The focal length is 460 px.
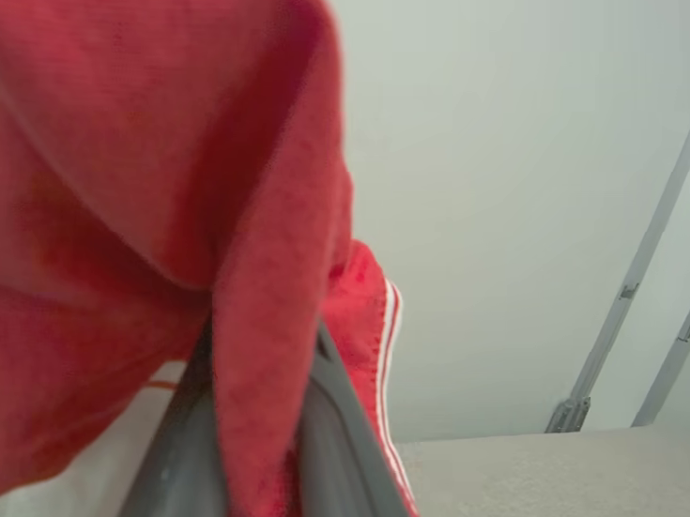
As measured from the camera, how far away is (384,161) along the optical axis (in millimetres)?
663

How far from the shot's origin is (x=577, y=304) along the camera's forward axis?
1040 mm

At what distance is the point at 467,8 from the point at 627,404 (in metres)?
0.814

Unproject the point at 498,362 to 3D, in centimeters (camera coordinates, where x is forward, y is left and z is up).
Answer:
(97.1, -29.9, -20.9)

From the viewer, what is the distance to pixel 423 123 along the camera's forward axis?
2.220 ft

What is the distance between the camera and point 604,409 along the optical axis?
3.288 feet

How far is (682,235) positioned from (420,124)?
58.8 centimetres

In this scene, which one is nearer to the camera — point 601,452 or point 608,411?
point 601,452

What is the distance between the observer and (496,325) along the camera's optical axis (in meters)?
0.922

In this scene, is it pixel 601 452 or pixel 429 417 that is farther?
pixel 429 417

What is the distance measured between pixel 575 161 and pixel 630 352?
0.408m

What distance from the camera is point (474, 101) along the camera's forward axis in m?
0.710

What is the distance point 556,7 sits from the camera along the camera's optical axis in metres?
0.729

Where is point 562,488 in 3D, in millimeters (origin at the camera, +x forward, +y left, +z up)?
(466, -206, -220)

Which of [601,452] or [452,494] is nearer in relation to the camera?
[452,494]

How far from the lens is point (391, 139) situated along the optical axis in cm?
65.7

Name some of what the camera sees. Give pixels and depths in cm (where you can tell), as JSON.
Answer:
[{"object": "grey upholstered sofa", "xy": [610, 514], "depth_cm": 44.4}, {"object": "red striped fabric garment", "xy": [122, 214]}]

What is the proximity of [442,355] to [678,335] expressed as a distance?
43.8 centimetres
